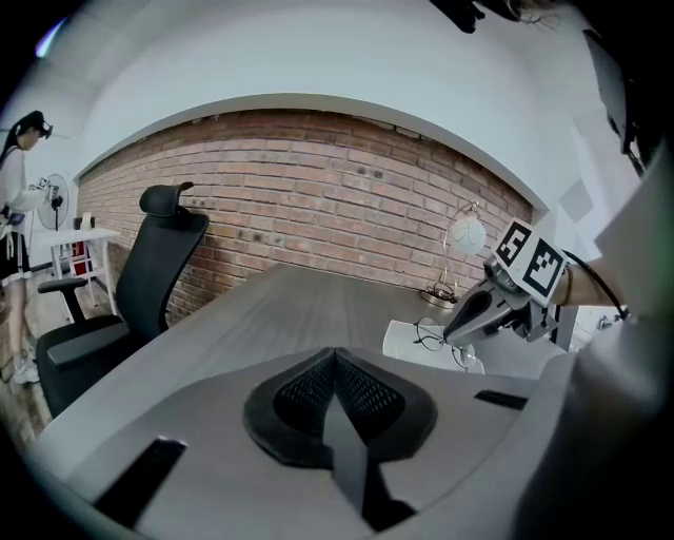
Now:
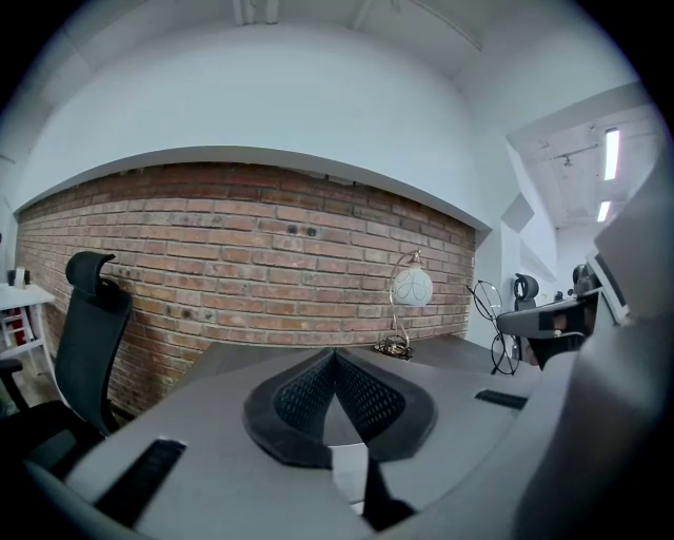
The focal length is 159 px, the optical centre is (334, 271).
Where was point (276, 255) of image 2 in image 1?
[345, 192]
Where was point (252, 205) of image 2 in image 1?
[326, 147]
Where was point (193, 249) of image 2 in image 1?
[270, 182]
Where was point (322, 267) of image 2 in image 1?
[385, 207]
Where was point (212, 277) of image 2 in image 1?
[285, 206]
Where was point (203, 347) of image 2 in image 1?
[268, 268]
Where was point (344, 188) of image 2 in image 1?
[411, 140]
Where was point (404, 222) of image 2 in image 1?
[465, 180]
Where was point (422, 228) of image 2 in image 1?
[481, 190]
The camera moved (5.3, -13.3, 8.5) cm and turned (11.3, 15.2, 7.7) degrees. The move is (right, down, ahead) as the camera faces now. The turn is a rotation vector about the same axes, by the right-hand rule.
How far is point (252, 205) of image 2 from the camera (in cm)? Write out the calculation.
Match in image 1: (326, 147)
Lens distortion: too large to triangulate
Estimated depth ≈ 52.8 cm
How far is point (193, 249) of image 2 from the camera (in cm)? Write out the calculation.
Match in image 1: (270, 182)
Lens distortion: too large to triangulate
Estimated depth ≈ 47.6 cm
